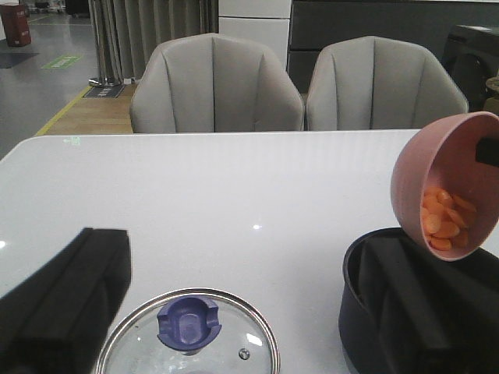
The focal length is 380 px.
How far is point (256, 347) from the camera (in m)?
0.39
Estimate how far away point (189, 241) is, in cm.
54.2
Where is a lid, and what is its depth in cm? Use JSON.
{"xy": [191, 330], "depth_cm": 34.7}
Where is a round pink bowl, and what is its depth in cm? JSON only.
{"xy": [418, 173], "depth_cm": 30.4}
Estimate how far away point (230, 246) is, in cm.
53.2
